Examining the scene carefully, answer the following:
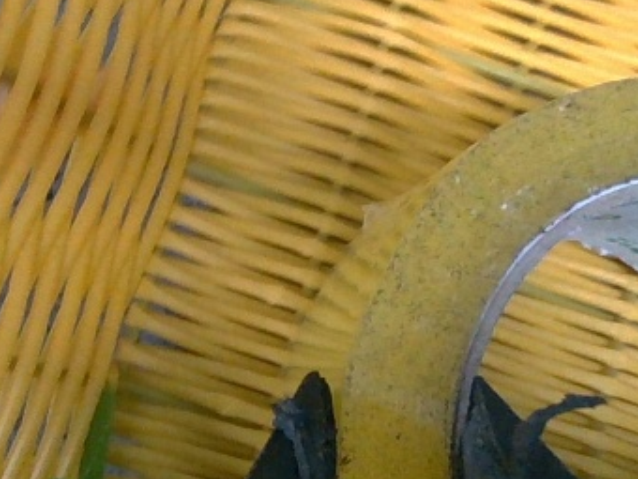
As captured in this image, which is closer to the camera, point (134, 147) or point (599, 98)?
point (599, 98)

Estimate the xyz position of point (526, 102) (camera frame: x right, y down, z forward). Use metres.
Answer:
(0.047, -0.031, 0.170)

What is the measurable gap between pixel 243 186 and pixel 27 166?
5.1cm

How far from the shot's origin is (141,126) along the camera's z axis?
0.147m

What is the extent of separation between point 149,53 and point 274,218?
0.042 metres

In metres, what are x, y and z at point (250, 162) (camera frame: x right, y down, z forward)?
(-0.015, -0.017, 0.163)

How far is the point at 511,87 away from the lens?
17.1cm

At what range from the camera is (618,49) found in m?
0.174

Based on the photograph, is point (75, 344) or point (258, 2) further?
point (258, 2)

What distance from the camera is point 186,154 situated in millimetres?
159

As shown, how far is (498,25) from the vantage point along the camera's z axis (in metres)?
0.173

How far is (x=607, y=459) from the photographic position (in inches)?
6.23

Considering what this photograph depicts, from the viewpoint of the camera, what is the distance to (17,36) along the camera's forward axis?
11.7cm

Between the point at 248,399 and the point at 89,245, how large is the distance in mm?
45

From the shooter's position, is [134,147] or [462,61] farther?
[462,61]

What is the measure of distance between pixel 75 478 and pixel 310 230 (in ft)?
0.225

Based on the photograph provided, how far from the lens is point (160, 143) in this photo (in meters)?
0.152

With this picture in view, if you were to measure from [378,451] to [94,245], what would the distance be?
0.246 feet

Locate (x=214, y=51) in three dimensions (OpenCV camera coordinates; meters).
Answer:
(-0.023, -0.041, 0.166)

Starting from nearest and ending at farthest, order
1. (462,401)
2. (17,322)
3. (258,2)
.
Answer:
(462,401), (17,322), (258,2)

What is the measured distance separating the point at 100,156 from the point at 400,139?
65 millimetres

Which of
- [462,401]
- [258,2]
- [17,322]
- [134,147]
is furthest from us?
[258,2]

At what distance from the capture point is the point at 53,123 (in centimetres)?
12.7
